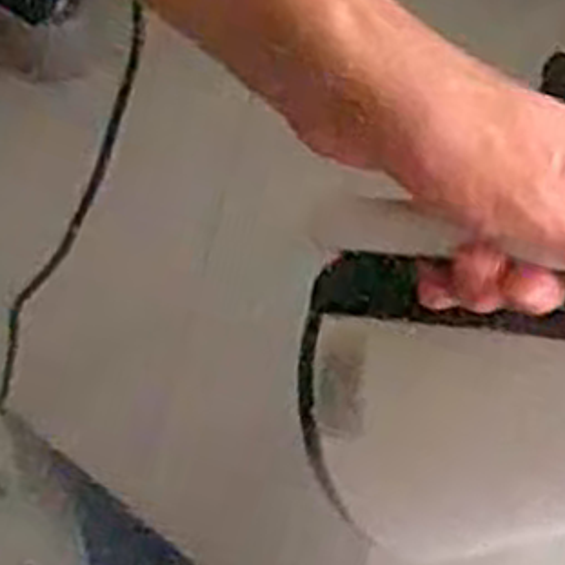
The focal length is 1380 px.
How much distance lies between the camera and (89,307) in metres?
0.57

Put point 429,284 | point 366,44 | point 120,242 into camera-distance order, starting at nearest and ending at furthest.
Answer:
point 366,44 → point 429,284 → point 120,242

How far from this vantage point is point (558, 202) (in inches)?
17.38

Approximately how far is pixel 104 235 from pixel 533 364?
0.573 feet

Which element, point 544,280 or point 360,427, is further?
point 360,427

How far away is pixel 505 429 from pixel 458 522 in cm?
4.8

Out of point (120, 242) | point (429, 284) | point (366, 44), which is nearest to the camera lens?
point (366, 44)

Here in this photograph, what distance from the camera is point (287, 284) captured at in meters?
0.54

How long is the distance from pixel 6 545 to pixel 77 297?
120mm

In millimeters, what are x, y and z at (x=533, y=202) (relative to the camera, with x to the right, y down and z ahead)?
(80, -26, 440)

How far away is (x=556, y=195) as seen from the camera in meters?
0.44

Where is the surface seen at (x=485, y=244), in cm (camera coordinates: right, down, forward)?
(7.1, -1.3, 47.7)

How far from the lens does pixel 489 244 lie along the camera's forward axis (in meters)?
0.48

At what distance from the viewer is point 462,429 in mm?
543

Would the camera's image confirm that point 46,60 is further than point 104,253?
No

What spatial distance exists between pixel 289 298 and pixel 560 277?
11.7 cm

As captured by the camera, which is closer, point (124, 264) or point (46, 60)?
point (46, 60)

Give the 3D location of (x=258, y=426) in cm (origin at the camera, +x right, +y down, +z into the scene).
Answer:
(-1.0, 5.9, 56.5)

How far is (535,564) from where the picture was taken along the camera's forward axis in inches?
29.84

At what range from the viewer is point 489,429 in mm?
540

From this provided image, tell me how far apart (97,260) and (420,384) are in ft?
0.45

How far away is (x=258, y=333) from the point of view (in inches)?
21.85
